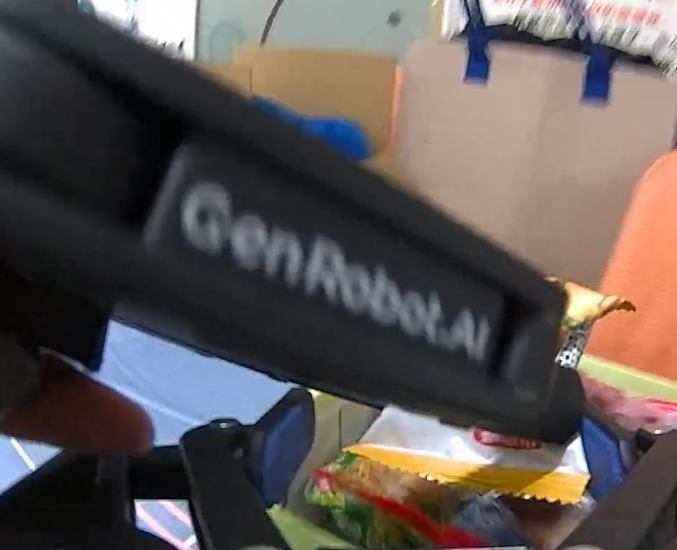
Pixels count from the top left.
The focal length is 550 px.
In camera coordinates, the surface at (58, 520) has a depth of 6.1 cm.
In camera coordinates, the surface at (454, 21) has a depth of 103.1 cm.
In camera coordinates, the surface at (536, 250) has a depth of 79.0 cm.
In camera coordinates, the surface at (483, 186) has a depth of 81.5 cm.
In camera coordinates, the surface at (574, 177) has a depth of 72.9 cm.
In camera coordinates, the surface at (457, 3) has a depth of 101.6 cm.
